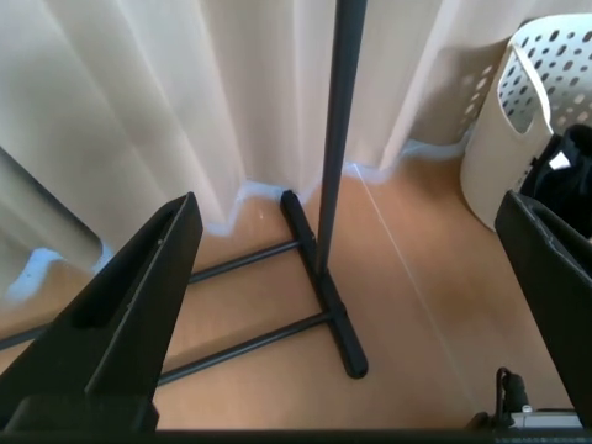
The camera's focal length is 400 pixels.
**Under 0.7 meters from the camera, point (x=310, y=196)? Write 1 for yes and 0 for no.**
0

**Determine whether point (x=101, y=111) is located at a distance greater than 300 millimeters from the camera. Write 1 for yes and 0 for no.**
1

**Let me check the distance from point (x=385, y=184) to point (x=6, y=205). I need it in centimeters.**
approx. 71.6 centimeters

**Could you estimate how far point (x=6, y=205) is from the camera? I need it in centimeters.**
approx. 61.9 centimeters

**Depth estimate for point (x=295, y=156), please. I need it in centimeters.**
approx. 76.8 centimeters

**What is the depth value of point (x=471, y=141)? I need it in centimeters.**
approx. 82.3 centimeters

